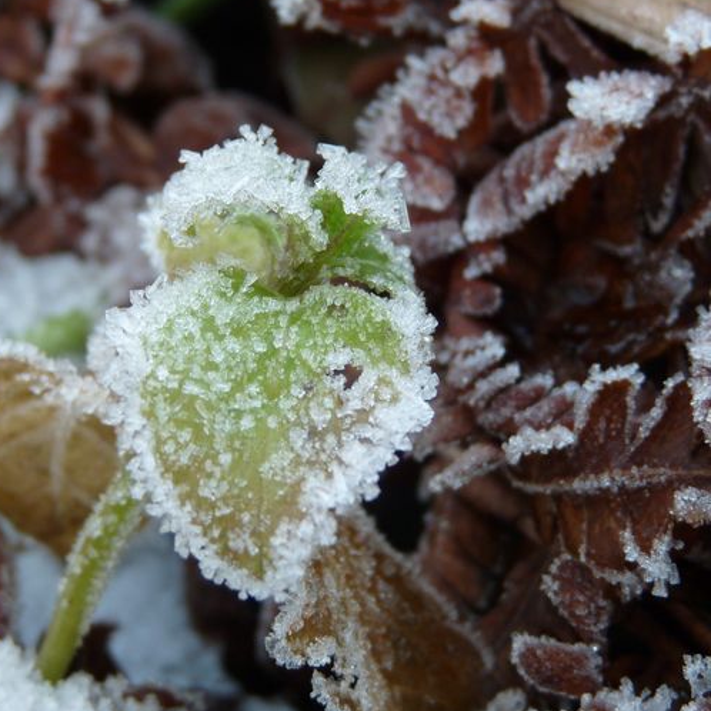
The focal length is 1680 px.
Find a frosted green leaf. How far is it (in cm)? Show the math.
Pixel: (261, 413)
Opposite edges: (127, 461), (427, 353)
Span in pixels = sqrt((427 - 127)^2 + (461 - 353)^2) = 319 px
Real span: about 1.8 cm
Depth = focal length * real span / span in pixels = 1680 * 1.8 / 319 = 9.5 cm
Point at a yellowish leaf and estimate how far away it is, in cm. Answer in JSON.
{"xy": [16, 436], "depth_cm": 11.7}
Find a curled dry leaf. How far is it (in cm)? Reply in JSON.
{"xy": [380, 660], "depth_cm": 11.0}
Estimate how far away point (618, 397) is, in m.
0.107
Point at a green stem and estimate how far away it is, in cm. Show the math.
Pixel: (87, 576)
Opposite edges: (46, 678), (127, 476)
Span in pixels = sqrt((127 - 46)^2 + (678 - 476)^2) = 218 px
Real span: about 1.4 cm
Depth = focal length * real span / span in pixels = 1680 * 1.4 / 218 = 10.8 cm
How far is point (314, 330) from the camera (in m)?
0.098
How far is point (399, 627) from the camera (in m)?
0.112
